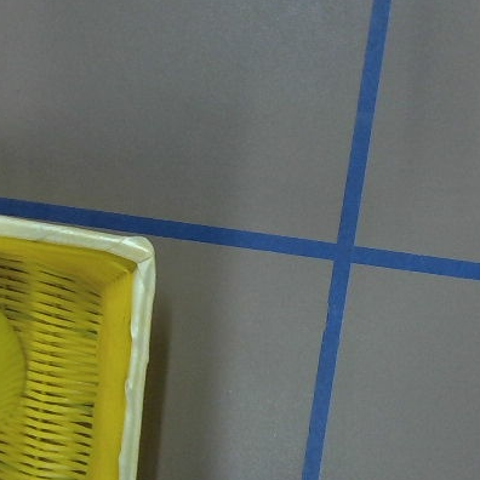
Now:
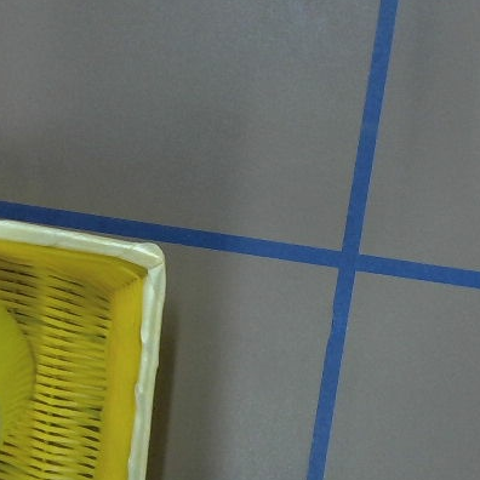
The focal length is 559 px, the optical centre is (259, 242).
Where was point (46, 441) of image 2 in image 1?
[38, 438]
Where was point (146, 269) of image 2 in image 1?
[135, 263]
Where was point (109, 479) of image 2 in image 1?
[101, 476]
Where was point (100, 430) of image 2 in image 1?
[92, 427]
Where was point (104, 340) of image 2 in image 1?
[96, 335]
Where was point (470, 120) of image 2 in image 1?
[467, 109]
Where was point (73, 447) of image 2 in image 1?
[65, 444]
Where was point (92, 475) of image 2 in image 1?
[85, 472]
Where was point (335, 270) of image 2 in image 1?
[330, 263]
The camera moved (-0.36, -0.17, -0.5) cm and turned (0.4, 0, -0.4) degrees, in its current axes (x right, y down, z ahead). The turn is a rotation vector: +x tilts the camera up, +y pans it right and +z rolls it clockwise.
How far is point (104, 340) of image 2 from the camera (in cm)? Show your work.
In image 1: (96, 335)
Lens distortion: small
Without the rotation = (96, 335) rotated by (-0.4, 0, 0.4) degrees = (95, 338)
Parallax in x = 95 - 104 = -9 px, too small to triangulate
Depth by eye ≈ 32.2 cm
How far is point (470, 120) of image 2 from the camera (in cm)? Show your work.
In image 1: (467, 109)
Lens distortion: small
Without the rotation = (467, 109) rotated by (-0.4, 0, 0.4) degrees = (468, 115)
Parallax in y = 115 - 120 = -5 px, too small to triangulate
Depth by eye ≈ 32.4 cm
